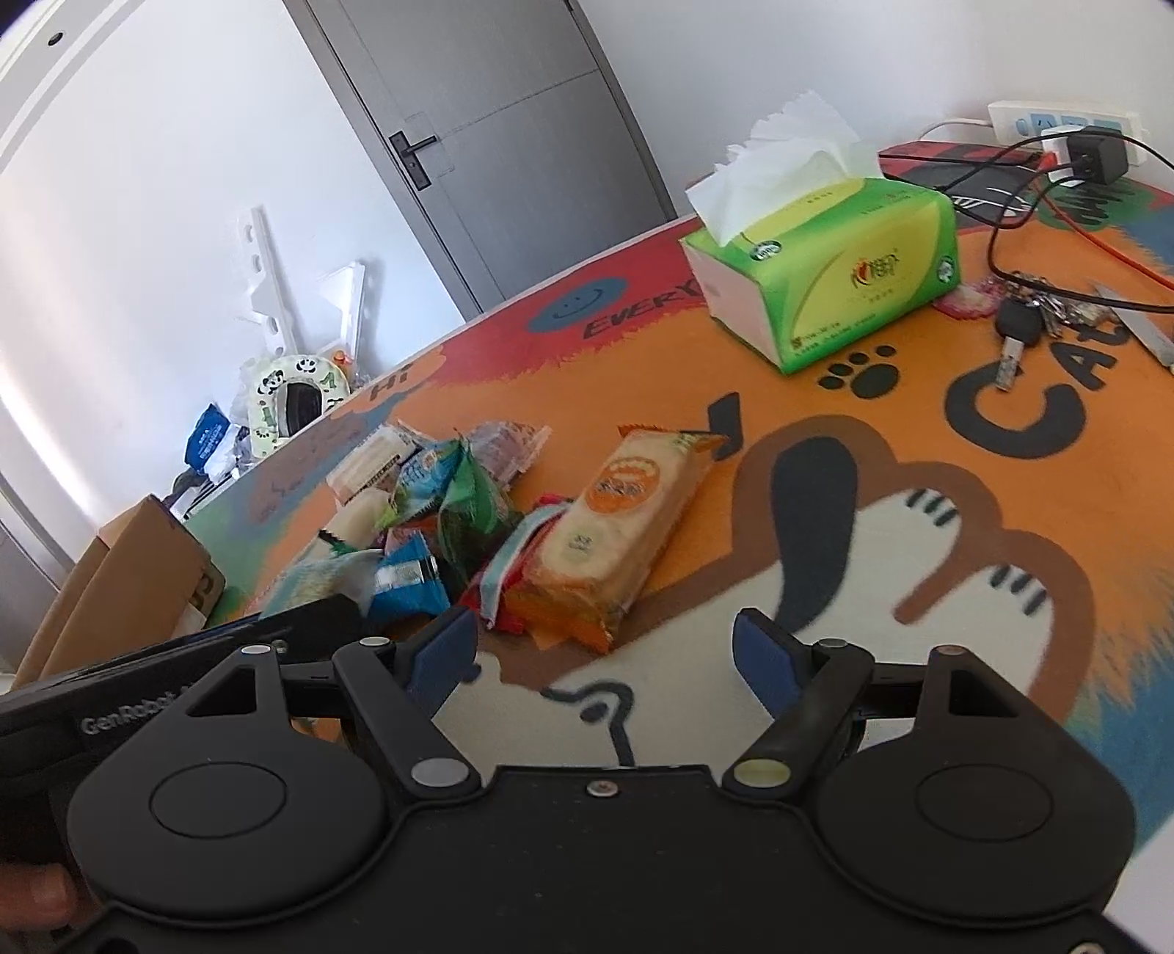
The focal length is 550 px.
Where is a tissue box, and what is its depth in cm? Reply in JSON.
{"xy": [858, 253], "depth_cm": 22.8}
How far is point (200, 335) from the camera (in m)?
1.650
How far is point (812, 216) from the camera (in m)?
0.237
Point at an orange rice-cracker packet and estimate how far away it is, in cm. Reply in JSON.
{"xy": [588, 568], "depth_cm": 19.1}
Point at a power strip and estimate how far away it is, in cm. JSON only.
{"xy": [1009, 130], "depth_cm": 36.3}
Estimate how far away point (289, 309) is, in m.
1.707
